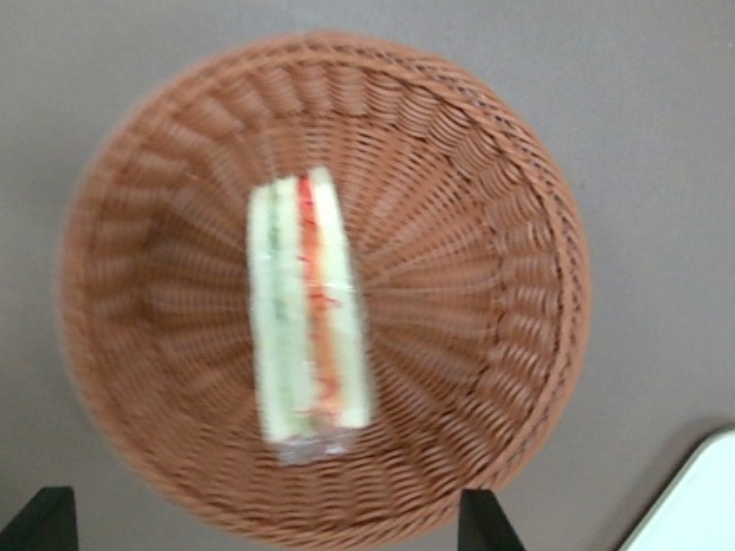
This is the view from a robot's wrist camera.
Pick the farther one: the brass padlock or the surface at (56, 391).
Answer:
not in this picture
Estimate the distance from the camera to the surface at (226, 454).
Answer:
40.2 centimetres
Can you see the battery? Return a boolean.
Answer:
false
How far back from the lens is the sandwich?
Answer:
31.1 centimetres
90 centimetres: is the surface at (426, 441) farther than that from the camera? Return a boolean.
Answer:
false
